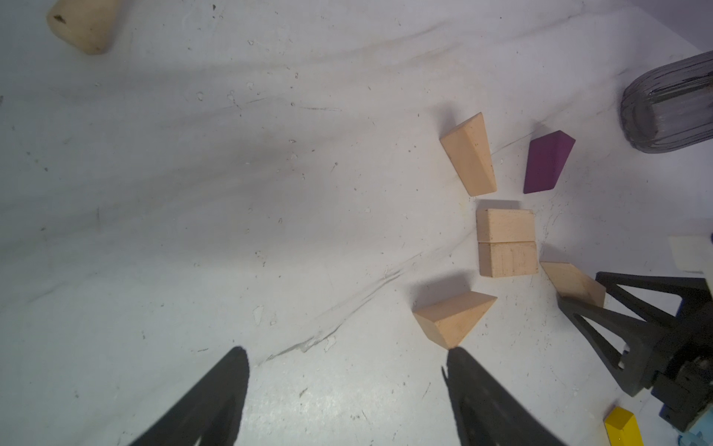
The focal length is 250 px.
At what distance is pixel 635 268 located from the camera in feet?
1.07

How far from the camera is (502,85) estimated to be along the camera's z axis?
26.7 cm

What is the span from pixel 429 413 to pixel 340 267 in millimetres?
138

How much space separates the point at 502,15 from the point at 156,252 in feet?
1.27

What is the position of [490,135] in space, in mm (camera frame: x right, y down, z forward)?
(142, -81, 255)

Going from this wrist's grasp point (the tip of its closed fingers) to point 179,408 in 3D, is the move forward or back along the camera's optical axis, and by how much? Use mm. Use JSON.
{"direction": "back", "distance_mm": 29}

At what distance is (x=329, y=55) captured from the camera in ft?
0.66

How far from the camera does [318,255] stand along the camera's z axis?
0.19 m

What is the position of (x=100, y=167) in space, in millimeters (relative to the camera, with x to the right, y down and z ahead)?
(-148, -29, 147)

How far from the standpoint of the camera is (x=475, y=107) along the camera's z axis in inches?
9.90

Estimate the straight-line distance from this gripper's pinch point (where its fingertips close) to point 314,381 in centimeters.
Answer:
10.5

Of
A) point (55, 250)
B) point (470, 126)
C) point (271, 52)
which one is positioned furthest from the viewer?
point (470, 126)

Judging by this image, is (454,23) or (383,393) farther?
(454,23)

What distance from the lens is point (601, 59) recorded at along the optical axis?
1.097 ft

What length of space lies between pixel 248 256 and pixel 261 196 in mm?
39

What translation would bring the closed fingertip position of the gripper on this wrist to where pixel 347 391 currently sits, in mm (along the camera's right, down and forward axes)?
(-3, 69, 91)

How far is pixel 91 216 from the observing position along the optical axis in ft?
0.47

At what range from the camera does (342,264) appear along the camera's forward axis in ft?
0.63

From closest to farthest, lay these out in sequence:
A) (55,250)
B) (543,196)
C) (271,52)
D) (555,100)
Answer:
(55,250) < (271,52) < (543,196) < (555,100)

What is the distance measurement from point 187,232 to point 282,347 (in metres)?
0.10

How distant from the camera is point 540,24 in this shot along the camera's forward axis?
296 mm

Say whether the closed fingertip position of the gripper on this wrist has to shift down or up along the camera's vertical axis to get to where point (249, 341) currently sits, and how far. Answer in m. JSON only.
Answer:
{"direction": "down", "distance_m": 0.025}

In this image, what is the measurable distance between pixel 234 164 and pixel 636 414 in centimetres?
51.3

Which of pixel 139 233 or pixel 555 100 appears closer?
pixel 139 233

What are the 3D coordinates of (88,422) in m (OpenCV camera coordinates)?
(-0.145, 0.105, 0.137)

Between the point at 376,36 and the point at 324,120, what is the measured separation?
0.09 metres

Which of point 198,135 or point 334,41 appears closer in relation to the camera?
point 198,135
